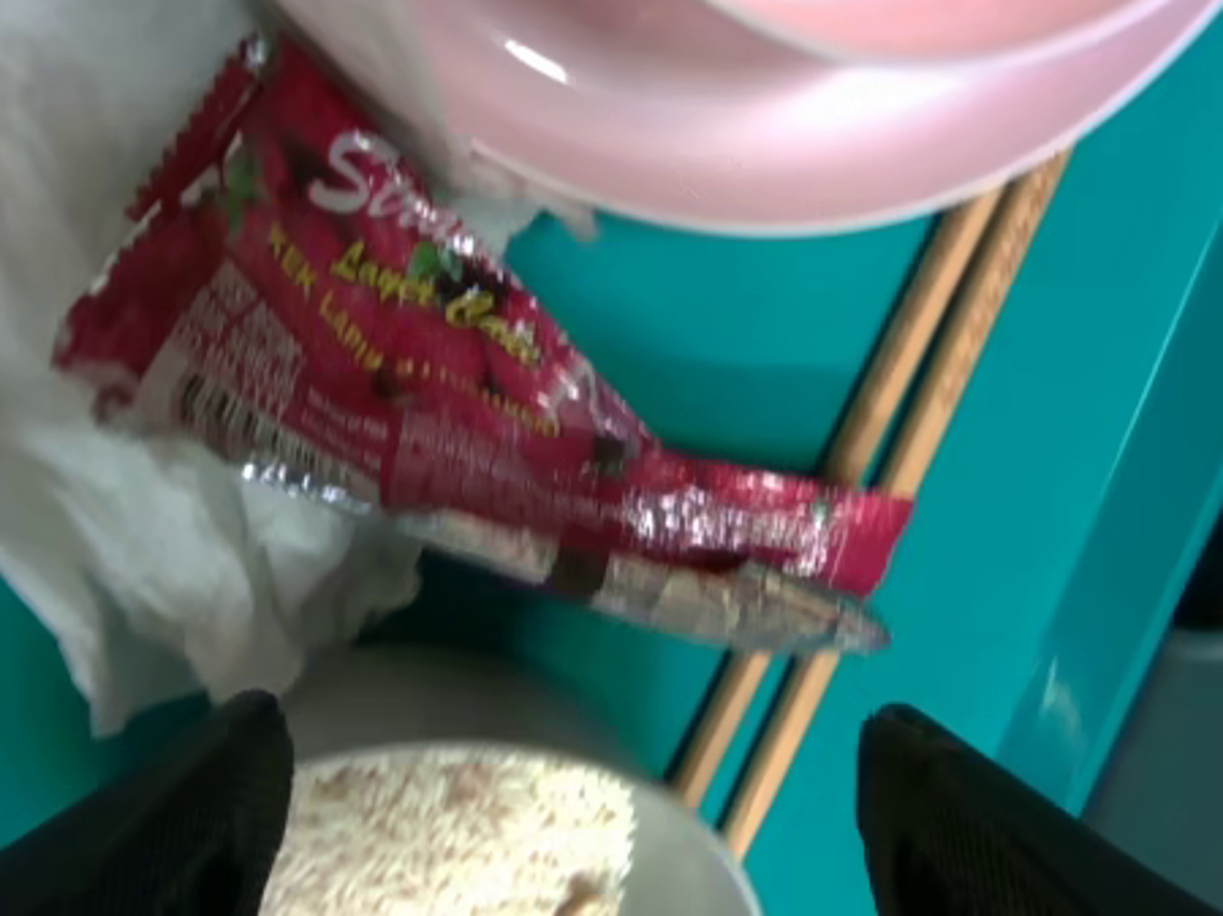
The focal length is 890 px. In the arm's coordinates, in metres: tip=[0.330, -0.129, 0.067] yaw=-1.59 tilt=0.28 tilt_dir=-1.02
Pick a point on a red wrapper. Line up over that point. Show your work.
Red wrapper: at (308, 327)
Going straight down, the gripper lands at: (484, 500)
Gap right in the picture ~ -0.027 m
Gap up in the picture ~ 0.037 m
Picture right, in the arm's axes = (cos(yaw), sin(yaw)) = (cos(-1.59), sin(-1.59)) = (-0.019, -1.000)
Picture up, in the arm's axes = (-sin(yaw), cos(yaw)) = (1.000, -0.019)
Move = gap right * picture right + gap up * picture up = -0.027 * (-0.019, -1.000) + 0.037 * (1.000, -0.019) = (0.038, 0.026) m
Goal = tip + move = (0.330, -0.129) + (0.038, 0.026) = (0.368, -0.103) m
Length of the move = sqrt(0.038**2 + 0.026**2) = 0.046 m
Lined up already (within 0.02 m)? 0.046 >= 0.02, so no
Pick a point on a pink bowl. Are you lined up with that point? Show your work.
Pink bowl: at (887, 1)
Going straight down, the gripper lands at: (484, 500)
Gap right in the picture ~ 0.063 m
Gap up in the picture ~ 0.084 m
Picture right, in the arm's axes = (cos(yaw), sin(yaw)) = (cos(-1.59), sin(-1.59)) = (-0.019, -1.000)
Picture up, in the arm's axes = (-sin(yaw), cos(yaw)) = (1.000, -0.019)
Move = gap right * picture right + gap up * picture up = 0.063 * (-0.019, -1.000) + 0.084 * (1.000, -0.019) = (0.083, -0.065) m
Goal = tip + move = (0.330, -0.129) + (0.083, -0.065) = (0.413, -0.194) m
Length of the move = sqrt(0.083**2 + (-0.065)**2) = 0.105 m
Lined up (within 0.02 m)? 0.105 >= 0.02, so no
